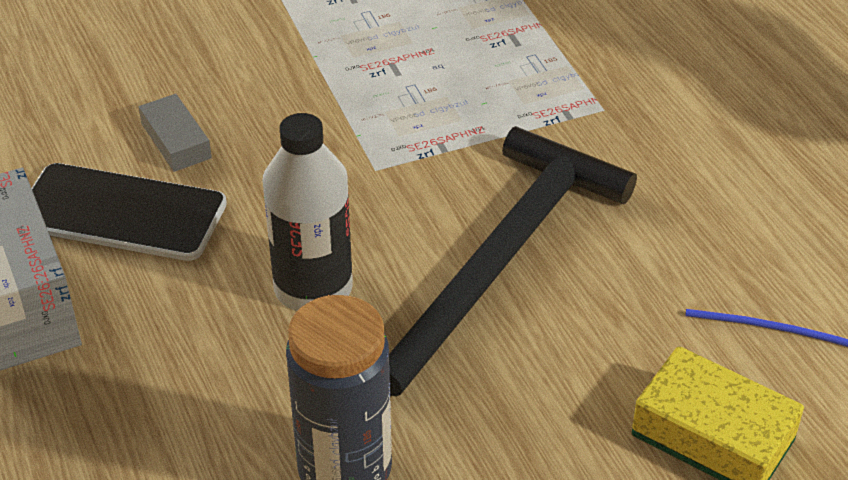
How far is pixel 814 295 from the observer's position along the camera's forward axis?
1.158m

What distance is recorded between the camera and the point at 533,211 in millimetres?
1190

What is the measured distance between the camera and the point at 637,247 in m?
1.195

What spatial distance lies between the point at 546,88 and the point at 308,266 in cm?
33.1

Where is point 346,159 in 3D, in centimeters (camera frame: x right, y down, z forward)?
(-6.4, -6.7, 126.9)

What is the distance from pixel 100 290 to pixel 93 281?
0.038 ft

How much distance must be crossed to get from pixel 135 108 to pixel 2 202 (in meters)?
0.218

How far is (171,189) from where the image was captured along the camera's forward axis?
1.231 m

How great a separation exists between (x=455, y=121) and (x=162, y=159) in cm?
24.9

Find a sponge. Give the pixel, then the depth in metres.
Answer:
[716, 419], 1.026 metres

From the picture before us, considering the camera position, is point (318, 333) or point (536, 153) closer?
point (318, 333)

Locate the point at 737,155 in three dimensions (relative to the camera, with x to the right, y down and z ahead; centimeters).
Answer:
(26.1, -7.0, 127.1)

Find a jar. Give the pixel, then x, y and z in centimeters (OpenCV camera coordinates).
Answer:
(340, 390), at (-5.1, 9.2, 93.5)

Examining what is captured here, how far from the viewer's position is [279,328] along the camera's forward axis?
3.724ft

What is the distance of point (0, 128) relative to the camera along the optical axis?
4.256 feet

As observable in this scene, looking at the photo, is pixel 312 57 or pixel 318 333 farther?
pixel 312 57

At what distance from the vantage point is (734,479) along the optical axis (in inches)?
40.37

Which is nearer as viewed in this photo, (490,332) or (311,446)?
(311,446)

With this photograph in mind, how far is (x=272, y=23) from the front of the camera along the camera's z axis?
1.401m
